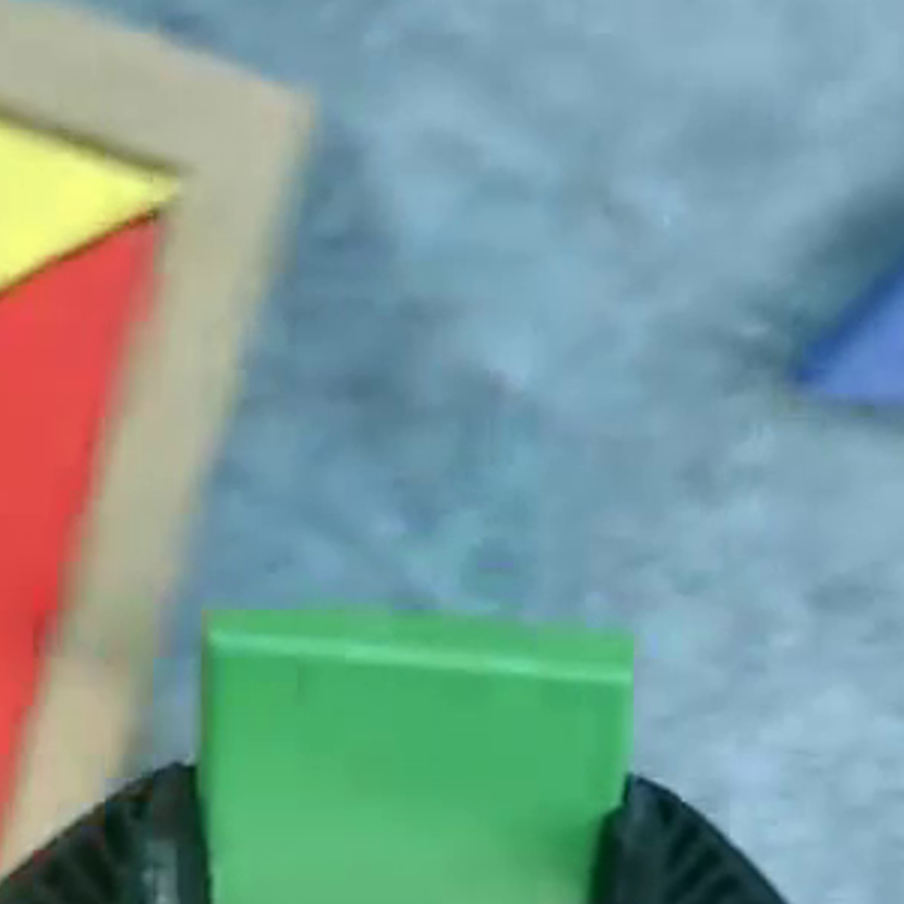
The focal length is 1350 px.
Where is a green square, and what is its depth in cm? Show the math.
Location: (412, 776)
Opposite edges: (200, 789), (601, 824)
Size in the image = sqrt((601 - 200)^2 + (824 - 789)^2) = 403 px
True size: about 3.4 cm
Depth = focal length * true size / size in the image = 1350 * 3.4 / 403 = 11.4 cm
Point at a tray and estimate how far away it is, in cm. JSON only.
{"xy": [232, 169], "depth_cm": 12.3}
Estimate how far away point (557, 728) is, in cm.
10.9
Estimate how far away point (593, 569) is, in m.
0.141
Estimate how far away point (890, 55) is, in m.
0.130
